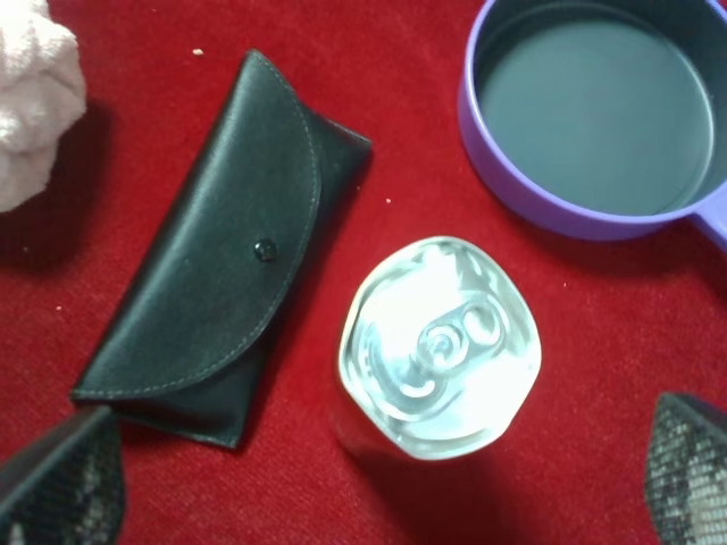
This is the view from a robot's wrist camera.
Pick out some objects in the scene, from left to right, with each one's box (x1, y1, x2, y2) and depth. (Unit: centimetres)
pink fabric scrunchie: [0, 0, 85, 212]; 29.9 cm
black leather glasses case: [73, 51, 370, 447]; 28.8 cm
silver soda can: [333, 236, 541, 461]; 17.7 cm
purple pan: [458, 0, 727, 250]; 36.7 cm

